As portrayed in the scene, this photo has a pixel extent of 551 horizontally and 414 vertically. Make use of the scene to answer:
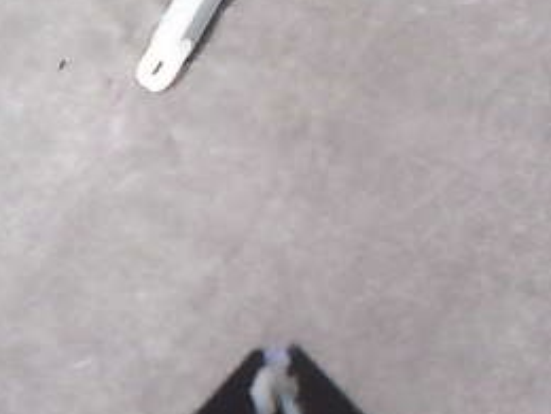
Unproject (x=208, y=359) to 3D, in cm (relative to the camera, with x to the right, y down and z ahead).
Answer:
(-2.3, 5.3, 33.1)

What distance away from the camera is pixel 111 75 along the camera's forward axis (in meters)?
0.41

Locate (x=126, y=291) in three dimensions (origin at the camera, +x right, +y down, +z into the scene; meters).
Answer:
(-0.056, 0.032, 0.360)

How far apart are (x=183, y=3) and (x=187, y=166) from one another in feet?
0.23

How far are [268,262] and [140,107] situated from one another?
0.330 feet

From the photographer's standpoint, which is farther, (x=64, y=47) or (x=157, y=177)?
(x=64, y=47)

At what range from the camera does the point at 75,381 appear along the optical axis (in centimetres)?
35.4

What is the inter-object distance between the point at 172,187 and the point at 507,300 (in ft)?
0.46

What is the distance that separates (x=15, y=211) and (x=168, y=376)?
11.5 centimetres

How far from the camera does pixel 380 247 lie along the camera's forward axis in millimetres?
319

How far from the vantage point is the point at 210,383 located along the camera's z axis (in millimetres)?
327

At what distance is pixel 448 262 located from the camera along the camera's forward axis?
1.003 ft

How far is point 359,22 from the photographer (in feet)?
1.19

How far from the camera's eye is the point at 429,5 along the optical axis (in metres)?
0.35

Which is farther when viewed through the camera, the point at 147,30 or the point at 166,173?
the point at 147,30

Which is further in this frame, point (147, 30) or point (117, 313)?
point (147, 30)

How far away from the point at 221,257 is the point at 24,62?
161 millimetres

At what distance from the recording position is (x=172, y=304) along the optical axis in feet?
1.14

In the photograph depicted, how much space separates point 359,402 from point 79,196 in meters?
0.15

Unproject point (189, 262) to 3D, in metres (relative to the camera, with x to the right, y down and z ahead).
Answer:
(-0.032, 0.020, 0.352)

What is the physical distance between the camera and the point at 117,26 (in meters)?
0.42
